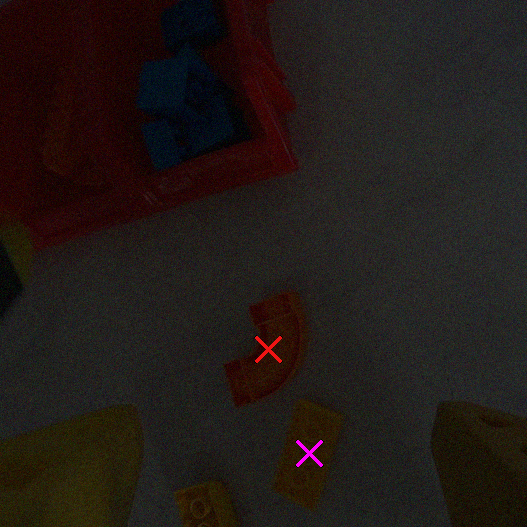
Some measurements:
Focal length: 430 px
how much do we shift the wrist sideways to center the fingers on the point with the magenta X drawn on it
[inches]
0.7 in to the right

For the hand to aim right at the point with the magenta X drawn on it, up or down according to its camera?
down

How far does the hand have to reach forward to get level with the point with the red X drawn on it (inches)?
6.8 in

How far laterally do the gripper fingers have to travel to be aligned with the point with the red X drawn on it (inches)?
0.4 in to the left

